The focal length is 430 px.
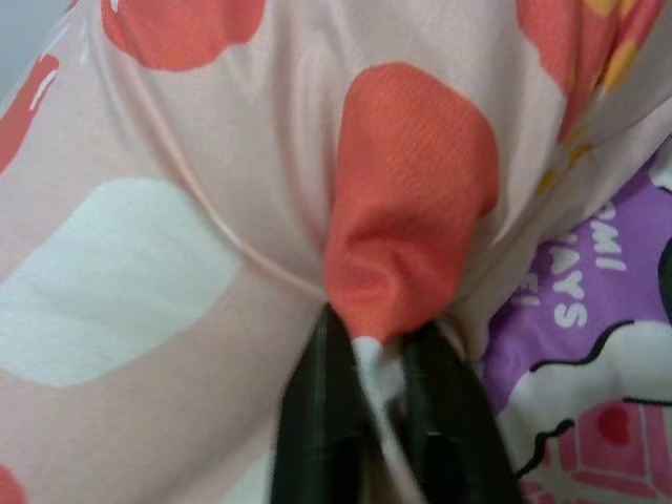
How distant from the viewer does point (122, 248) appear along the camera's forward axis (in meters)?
0.096

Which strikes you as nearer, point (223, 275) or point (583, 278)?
point (223, 275)

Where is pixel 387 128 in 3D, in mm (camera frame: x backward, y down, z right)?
(-80, -22, 10)

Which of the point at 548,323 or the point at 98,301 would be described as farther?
the point at 548,323

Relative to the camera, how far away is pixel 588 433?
13.7 centimetres

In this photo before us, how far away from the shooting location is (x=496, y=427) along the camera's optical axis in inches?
2.73

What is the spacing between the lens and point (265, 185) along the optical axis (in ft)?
0.305

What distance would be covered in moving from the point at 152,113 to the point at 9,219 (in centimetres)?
4.5

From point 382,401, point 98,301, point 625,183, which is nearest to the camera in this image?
point 382,401

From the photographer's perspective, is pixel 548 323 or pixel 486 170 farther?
pixel 548 323

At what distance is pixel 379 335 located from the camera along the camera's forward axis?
0.249 feet

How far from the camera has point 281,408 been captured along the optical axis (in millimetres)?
72

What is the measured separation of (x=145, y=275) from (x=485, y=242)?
2.98 inches

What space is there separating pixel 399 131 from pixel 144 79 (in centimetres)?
6.4

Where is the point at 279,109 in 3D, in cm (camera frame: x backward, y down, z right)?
(-9.3, -3.0, -1.3)

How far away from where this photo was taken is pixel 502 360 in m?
0.147

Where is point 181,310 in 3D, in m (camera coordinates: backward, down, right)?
(-0.094, 0.014, -0.035)

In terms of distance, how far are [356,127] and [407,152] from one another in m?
0.013

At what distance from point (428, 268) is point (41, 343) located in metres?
0.087

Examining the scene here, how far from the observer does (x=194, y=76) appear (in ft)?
0.317

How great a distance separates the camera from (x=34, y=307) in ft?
0.312

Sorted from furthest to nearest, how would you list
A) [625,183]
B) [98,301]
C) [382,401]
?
[625,183]
[98,301]
[382,401]

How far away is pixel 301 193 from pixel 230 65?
0.110ft
